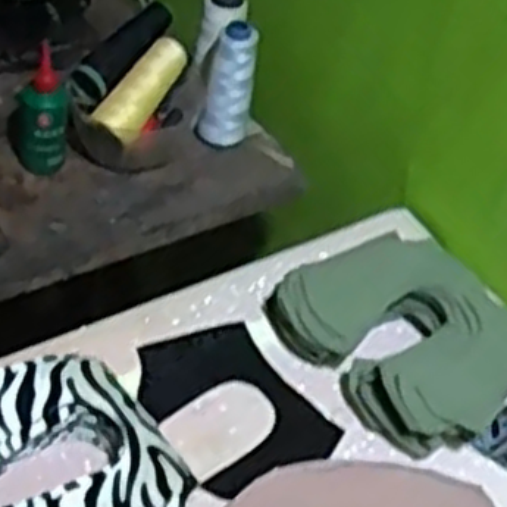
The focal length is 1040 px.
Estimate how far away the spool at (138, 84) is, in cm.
92.7
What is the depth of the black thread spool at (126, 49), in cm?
93.1
